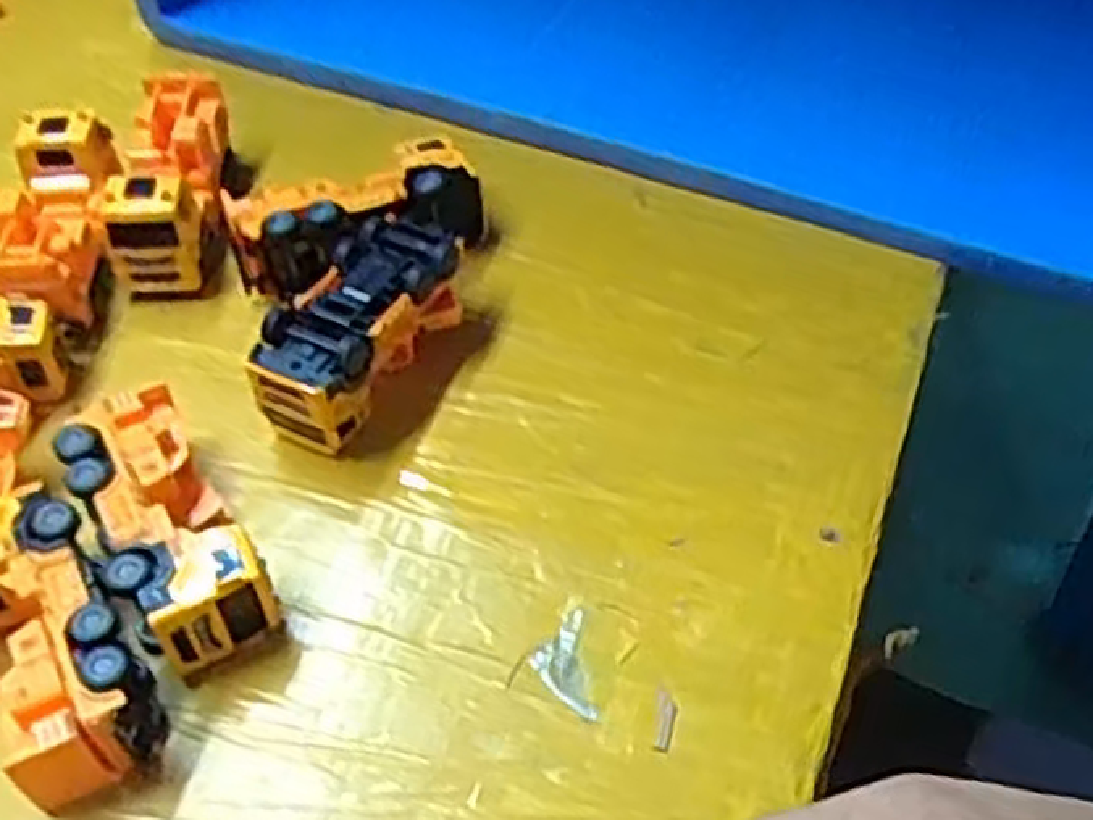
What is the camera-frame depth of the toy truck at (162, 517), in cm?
41.1
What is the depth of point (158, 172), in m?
0.50
